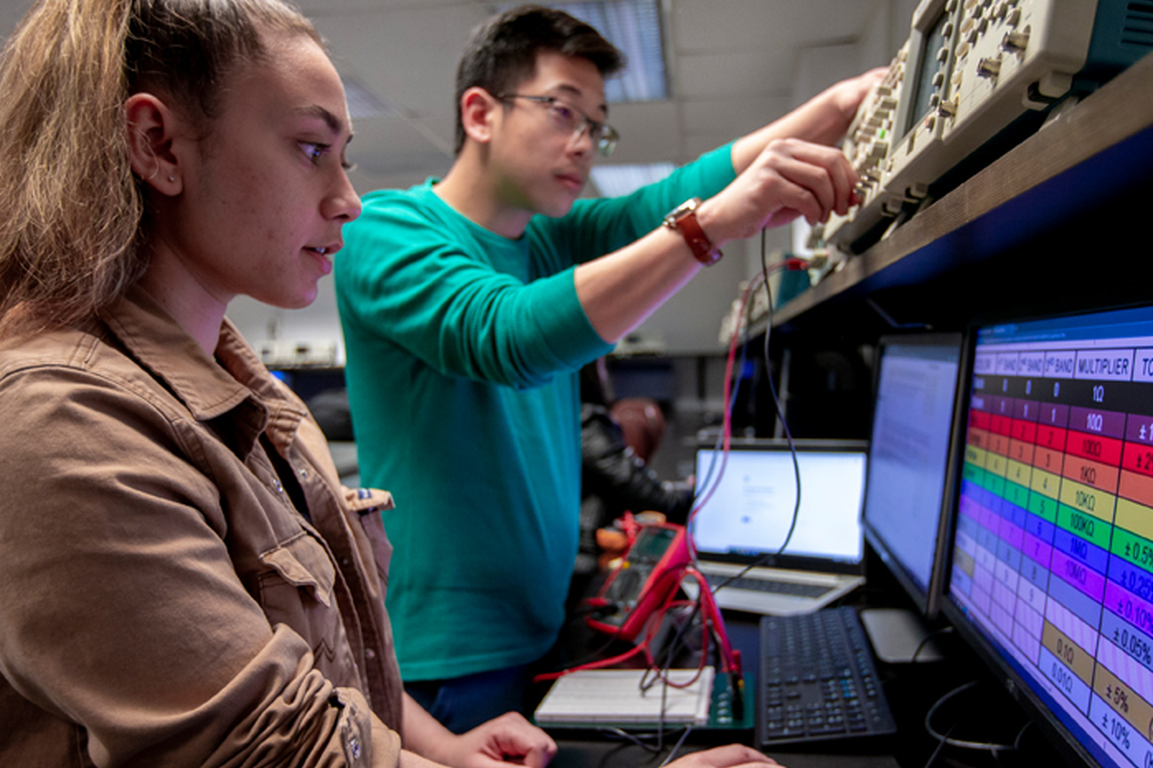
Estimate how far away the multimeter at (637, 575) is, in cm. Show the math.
Endpoints: (682, 525), (602, 632)
True span: about 25.0 cm
Span in the image = sqrt((682 - 602)^2 + (632 - 525)^2) = 134 px
Focal length: about 690 px
Depth = focal length * true span / span in the image = 690 * 25.0 / 134 = 128.7 cm
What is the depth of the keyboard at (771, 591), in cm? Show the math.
Endpoints: (698, 567), (863, 582)
True span: about 33.0 cm
Span in the image = sqrt((863 - 698)^2 + (582 - 567)^2) = 166 px
Depth = focal length * true span / span in the image = 690 * 33.0 / 166 = 137.2 cm
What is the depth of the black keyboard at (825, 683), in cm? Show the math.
Endpoints: (756, 726), (896, 726)
True span: about 18.6 cm
Span in the image = 896 - 756 = 140 px
Depth = focal length * true span / span in the image = 690 * 18.6 / 140 = 91.7 cm
